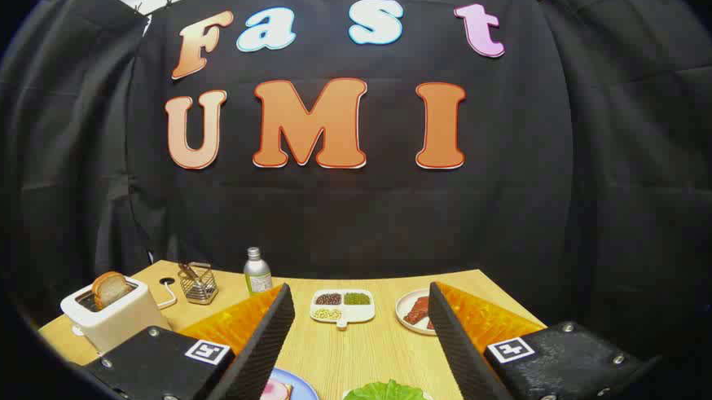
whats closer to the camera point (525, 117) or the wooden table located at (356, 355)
the wooden table located at (356, 355)

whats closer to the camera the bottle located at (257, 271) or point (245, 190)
the bottle located at (257, 271)

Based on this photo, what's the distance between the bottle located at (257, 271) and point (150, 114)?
around 0.97 m

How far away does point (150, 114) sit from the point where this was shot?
around 0.87 m

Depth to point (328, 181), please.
around 0.85 m

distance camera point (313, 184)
around 0.86 m

